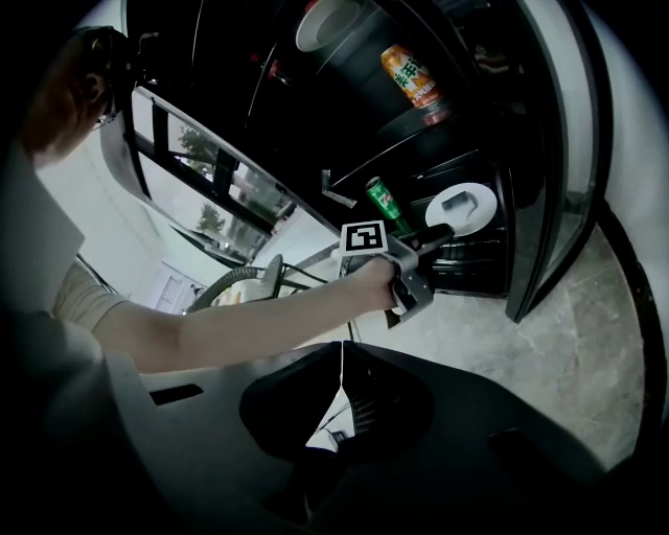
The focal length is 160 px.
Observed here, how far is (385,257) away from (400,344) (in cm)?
43.0

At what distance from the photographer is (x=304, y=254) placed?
1270 millimetres

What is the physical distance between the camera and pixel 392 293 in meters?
0.209

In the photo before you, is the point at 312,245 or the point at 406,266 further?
the point at 312,245

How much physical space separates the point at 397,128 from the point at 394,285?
15.24 inches

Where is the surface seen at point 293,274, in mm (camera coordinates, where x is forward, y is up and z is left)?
(1663, -64, 524)

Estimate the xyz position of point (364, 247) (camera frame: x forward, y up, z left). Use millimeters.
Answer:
(212, 29, -31)

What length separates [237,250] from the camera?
1.749 metres

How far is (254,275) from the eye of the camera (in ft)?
2.760

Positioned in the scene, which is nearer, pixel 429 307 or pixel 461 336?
pixel 461 336

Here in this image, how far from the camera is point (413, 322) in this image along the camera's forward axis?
1.649 feet

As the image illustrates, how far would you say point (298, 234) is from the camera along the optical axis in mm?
1069

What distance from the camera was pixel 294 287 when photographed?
585mm

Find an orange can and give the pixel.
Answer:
(409, 74)

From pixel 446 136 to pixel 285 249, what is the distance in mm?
1249

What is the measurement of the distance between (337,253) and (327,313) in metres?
0.901

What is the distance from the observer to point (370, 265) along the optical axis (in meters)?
0.205

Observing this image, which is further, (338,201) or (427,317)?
(427,317)
